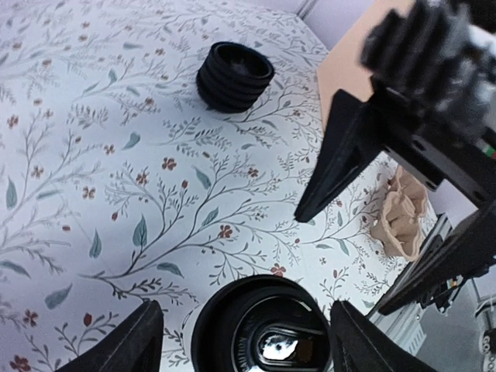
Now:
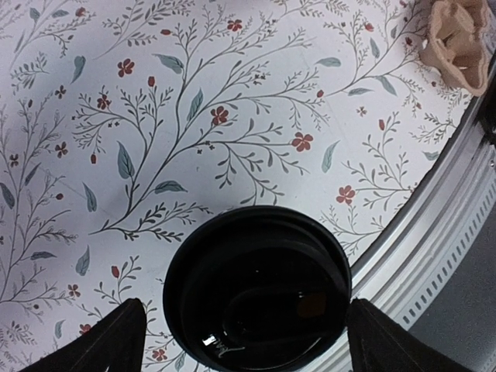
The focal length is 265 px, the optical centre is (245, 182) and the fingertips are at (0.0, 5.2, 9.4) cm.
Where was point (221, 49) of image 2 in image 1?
[239, 185]
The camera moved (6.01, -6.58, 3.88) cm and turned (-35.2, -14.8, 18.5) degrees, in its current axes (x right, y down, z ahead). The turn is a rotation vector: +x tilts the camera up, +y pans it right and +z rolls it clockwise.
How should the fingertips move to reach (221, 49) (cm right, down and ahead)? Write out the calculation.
In image 1: (239, 185)
Lens distortion: large, but it has little effect on this depth
Corrected for the turn = (239, 185) rotated by (35.2, 14.8, -18.5) degrees = (286, -12)
Parallax in x = 286 - 221 = 65 px
Pixels from centre = 286 - 245 = 41 px
Depth = (focal length · move right - pixels from centre · move ahead) / parallax = (265 · 6.01 - 41 · 3.88) / 65 = (1592.65 - 159.08) / 65 = 1433.57 / 65 = 22.1 cm
Right of the camera ≈ -2.2 cm
Down from the camera ≈ -12.2 cm
Offset = (right, down, depth) - fingertips = (-2.2, -12.2, 22.1) - (0.0, 5.2, 9.4) = (-2.2, -17.4, 12.7) cm
Between the fingers? no
